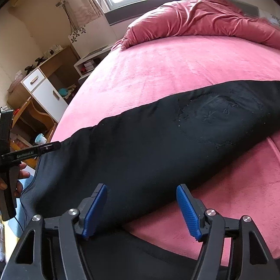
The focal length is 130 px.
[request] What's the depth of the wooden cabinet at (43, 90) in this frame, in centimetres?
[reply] 109.2 cm.
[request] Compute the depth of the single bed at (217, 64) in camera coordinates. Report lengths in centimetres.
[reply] 31.8 cm.
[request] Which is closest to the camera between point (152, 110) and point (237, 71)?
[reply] Point (152, 110).
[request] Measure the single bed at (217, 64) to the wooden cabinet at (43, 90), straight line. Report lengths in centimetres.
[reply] 153.7 cm.
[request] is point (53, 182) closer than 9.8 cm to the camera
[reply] Nope.
